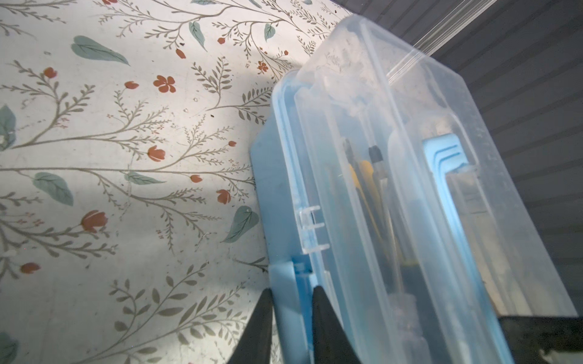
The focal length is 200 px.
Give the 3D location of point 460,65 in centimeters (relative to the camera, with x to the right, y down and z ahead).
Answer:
(44.7, -28.9, 54.0)

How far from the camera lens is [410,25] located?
53.1cm

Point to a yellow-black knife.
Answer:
(366,176)

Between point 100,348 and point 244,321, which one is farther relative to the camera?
point 244,321

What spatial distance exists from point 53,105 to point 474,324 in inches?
9.46

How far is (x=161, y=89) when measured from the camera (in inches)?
6.57

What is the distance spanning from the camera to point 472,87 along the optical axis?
522 millimetres

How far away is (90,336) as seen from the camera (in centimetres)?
10.7

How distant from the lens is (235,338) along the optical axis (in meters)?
0.139

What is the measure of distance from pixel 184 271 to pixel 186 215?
0.118 ft

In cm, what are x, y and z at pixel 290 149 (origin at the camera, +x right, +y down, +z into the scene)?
(-0.1, -1.7, 11.4)

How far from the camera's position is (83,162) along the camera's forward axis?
0.128 metres

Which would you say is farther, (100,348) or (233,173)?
(233,173)

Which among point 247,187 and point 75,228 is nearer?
point 75,228

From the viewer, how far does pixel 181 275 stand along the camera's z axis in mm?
135

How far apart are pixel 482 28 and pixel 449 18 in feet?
0.261

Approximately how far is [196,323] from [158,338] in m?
0.020

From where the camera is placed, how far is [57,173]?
0.120 meters
